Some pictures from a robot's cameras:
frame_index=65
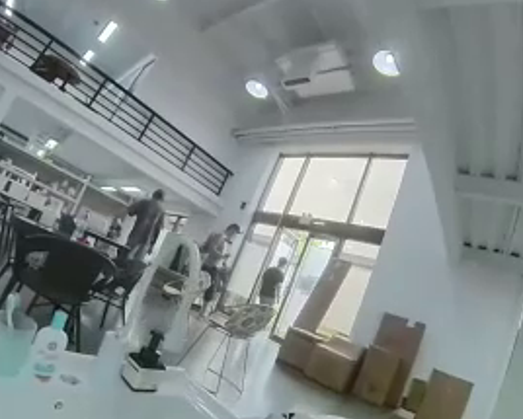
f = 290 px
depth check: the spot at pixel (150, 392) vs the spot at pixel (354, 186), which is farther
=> the spot at pixel (354, 186)
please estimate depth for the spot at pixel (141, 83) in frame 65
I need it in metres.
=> approximately 5.66 metres
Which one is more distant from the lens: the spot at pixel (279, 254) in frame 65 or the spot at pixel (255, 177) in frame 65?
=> the spot at pixel (255, 177) in frame 65
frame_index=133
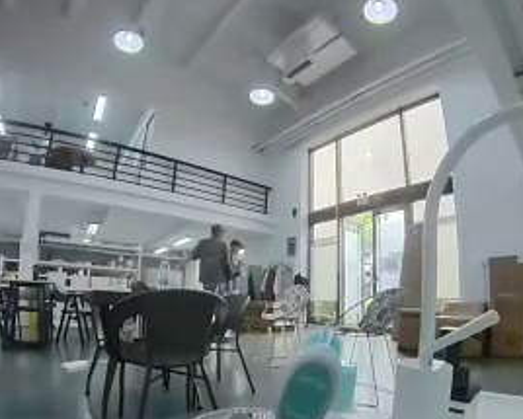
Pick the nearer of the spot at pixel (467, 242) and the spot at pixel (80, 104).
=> the spot at pixel (467, 242)
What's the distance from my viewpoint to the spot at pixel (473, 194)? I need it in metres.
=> approximately 3.71 metres
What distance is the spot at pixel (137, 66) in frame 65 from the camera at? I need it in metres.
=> approximately 5.57 metres
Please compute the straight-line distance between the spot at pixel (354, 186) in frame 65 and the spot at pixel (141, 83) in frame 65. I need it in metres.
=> approximately 4.64 metres
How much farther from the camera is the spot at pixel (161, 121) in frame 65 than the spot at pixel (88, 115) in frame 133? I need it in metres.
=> 0.91 metres
